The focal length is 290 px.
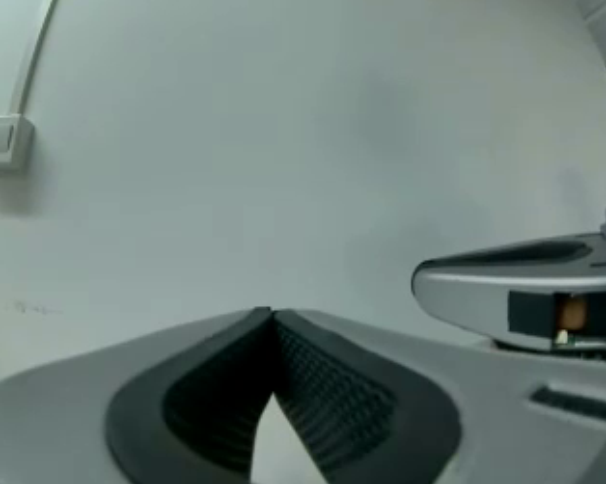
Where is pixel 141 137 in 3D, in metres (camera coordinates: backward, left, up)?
(-0.404, 0.260, 0.159)

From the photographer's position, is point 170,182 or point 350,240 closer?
point 170,182

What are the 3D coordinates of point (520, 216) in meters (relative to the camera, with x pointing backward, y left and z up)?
(-0.575, -0.479, 0.034)

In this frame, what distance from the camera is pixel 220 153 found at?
433 millimetres

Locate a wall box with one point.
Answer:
(4, 141)

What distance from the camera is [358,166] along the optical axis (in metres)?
0.486

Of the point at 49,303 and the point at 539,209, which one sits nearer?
the point at 49,303

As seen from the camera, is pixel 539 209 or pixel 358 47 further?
pixel 539 209

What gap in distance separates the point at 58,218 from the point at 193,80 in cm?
32.5

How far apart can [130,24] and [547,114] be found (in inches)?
41.46

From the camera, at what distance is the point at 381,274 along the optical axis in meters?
0.487

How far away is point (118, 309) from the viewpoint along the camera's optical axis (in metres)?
0.392

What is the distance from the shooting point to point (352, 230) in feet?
1.569

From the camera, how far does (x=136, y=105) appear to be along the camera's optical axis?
402 mm

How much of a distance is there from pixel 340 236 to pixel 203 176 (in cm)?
23.7

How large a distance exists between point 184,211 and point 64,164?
22.2cm

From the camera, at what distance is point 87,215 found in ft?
1.259

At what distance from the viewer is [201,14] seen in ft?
1.408
